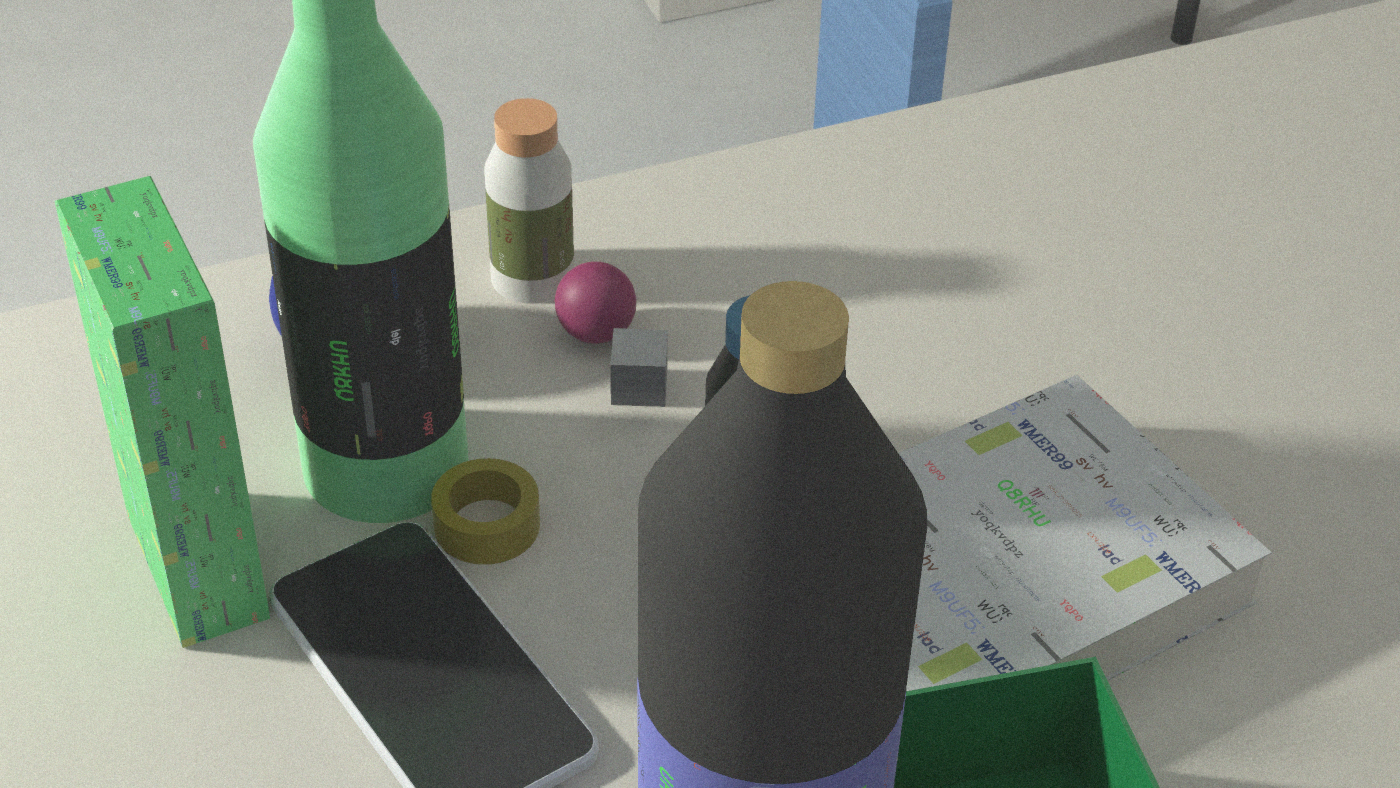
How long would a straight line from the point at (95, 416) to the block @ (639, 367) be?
0.257 m.

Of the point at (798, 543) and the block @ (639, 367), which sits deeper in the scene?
The block @ (639, 367).

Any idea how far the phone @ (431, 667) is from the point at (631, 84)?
1.887 m.

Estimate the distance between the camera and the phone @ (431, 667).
0.899 m.

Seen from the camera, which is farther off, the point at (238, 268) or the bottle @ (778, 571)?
The point at (238, 268).

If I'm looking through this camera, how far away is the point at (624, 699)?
0.899 m.

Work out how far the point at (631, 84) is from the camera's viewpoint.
2.717 m.

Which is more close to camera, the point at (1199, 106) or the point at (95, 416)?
The point at (95, 416).

